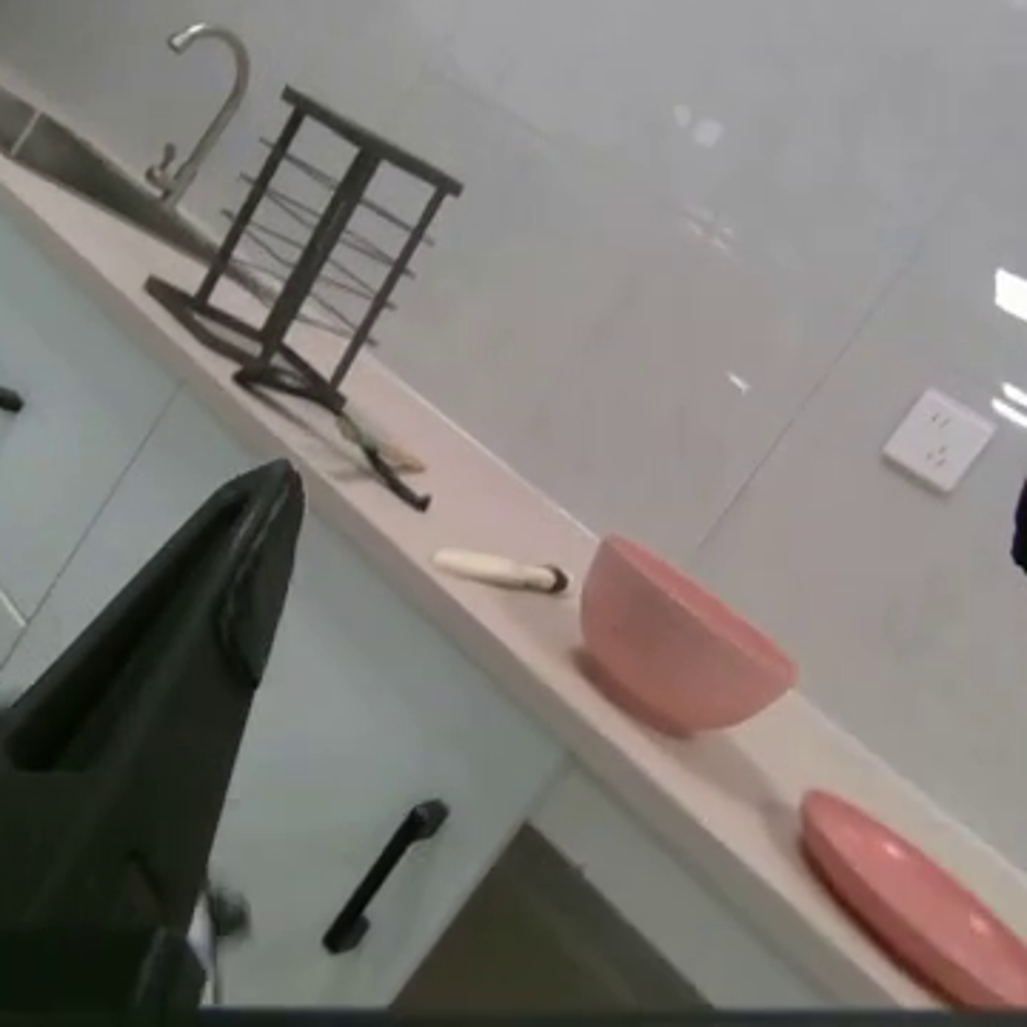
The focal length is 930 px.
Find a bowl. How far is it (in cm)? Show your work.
Location: (683, 666)
Edge pixels: (583, 593), (755, 712)
Size in pixels = √((755 - 583)² + (712 - 593)²) = 209 px
Real size ≈ 11.9 cm
Distance = focal length · real size / size in pixels = 930 · 11.9 / 209 = 53.0 cm
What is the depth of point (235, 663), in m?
0.099
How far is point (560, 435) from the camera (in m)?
1.216
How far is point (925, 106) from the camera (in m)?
1.086
